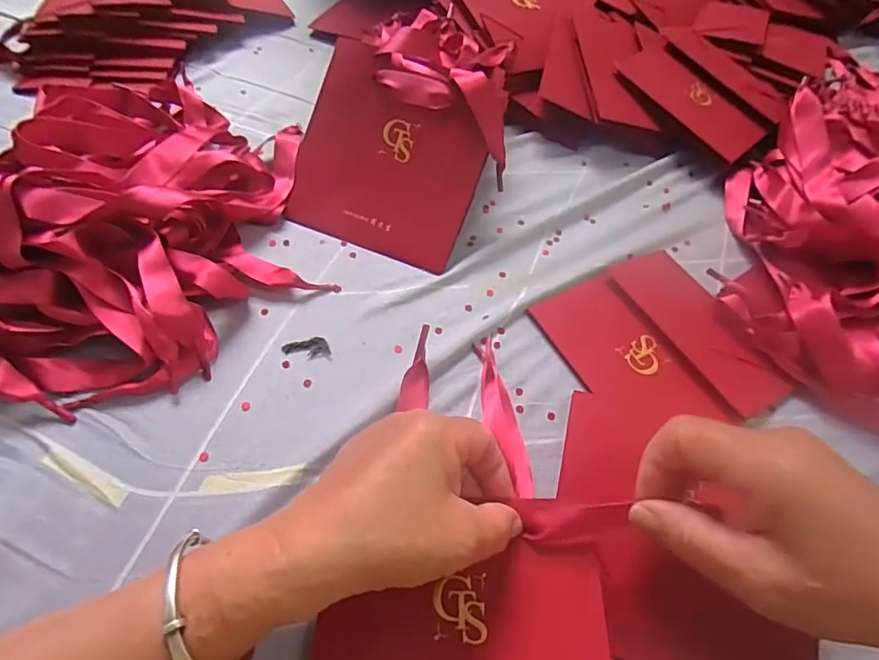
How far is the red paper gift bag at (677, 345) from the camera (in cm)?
35.1
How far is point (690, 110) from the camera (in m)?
0.468
